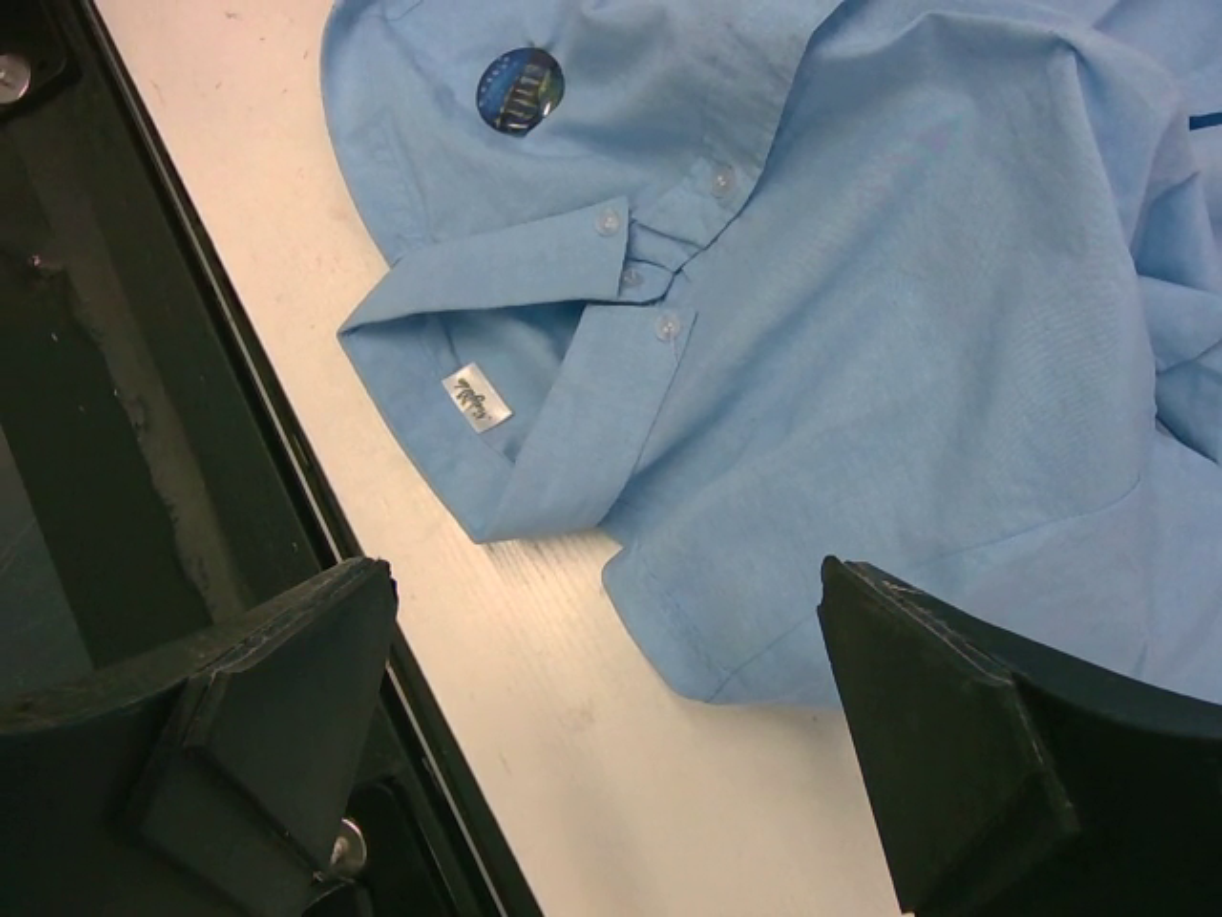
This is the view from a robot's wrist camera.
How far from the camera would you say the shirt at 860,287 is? Depth: 26.1 cm.
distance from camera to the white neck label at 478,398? 34.4 cm.
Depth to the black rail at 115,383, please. Close to 38.7 cm.
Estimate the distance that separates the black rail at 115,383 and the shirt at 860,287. Estimated: 36.7 cm.
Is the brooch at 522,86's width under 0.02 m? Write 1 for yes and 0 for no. 0
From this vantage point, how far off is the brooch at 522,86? About 35.2 cm.
